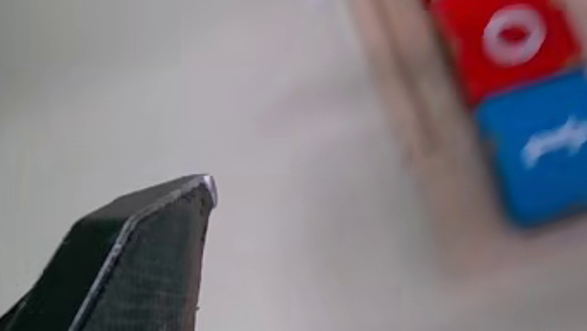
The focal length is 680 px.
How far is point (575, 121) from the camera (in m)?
0.161
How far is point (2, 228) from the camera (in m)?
0.183
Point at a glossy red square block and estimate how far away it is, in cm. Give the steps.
Location: (510, 37)
Opposite edges: (451, 54), (564, 11)
Span in the image = √((564 - 451)² + (54 - 11)²) = 121 px
Actual span ≈ 3.0 cm
Depth = focal length · actual span / span in the image = 680 · 3.0 / 121 = 16.9 cm
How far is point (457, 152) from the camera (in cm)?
17.0
